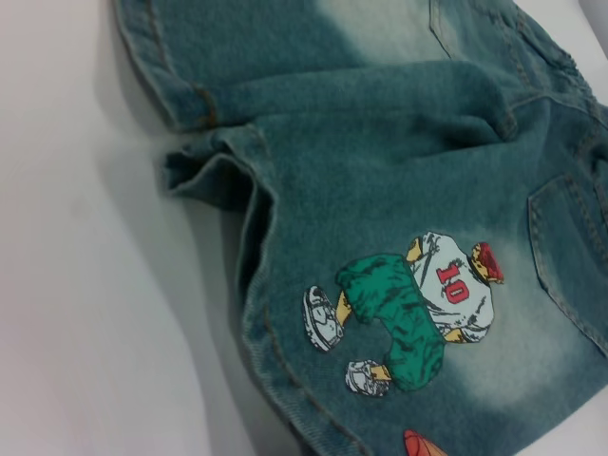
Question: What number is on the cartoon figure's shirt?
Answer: 10

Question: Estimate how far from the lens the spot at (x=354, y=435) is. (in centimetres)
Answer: 20.5 centimeters

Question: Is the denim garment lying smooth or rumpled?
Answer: Rumpled, with folds

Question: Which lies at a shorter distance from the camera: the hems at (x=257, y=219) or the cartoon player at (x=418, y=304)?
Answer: The hems

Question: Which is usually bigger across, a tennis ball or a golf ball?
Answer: A tennis ball

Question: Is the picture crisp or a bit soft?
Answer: A bit soft

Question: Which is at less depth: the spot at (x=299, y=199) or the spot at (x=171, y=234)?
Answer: The spot at (x=171, y=234)

